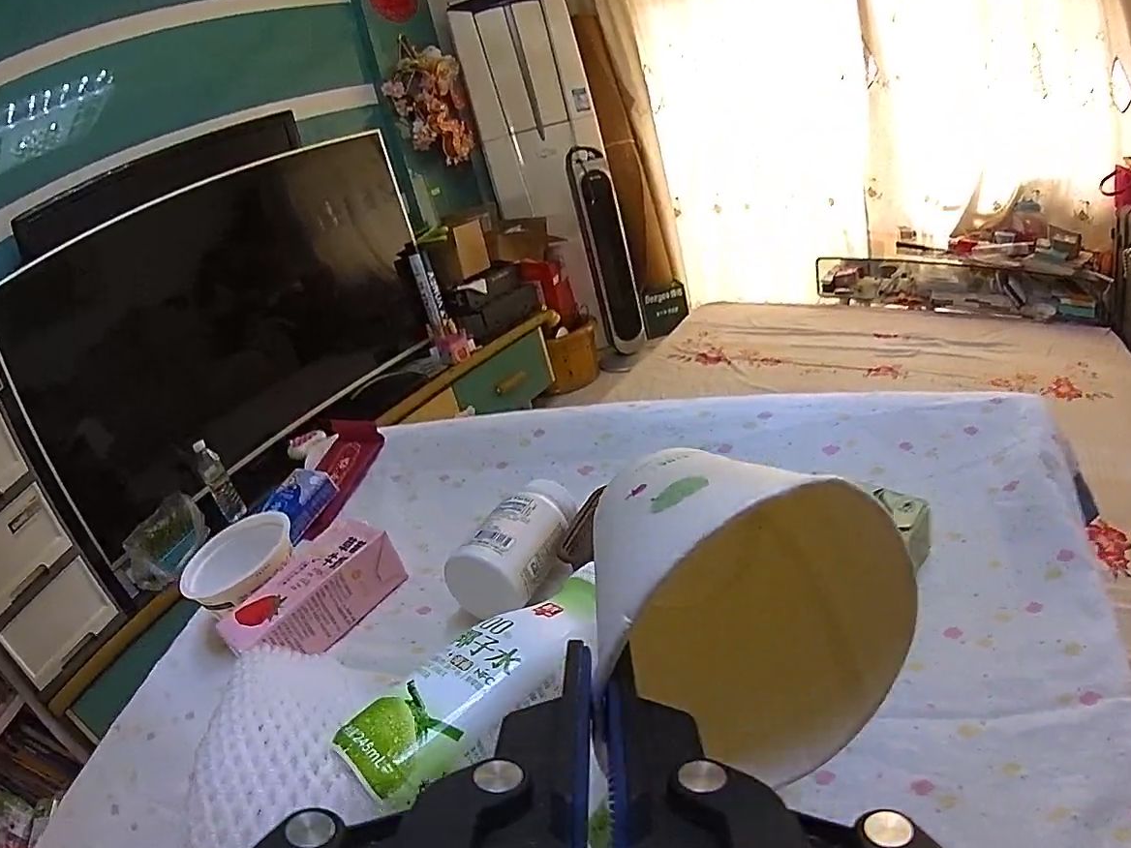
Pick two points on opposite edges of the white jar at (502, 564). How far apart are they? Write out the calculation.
Physical span ≈ 9.1 cm
Endpoints: (460, 607), (571, 497)
Span in the image = √((571 − 460)² + (607 − 497)²) = 156 px
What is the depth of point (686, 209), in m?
2.588
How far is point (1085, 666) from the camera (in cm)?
19.7
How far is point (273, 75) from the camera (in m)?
1.498
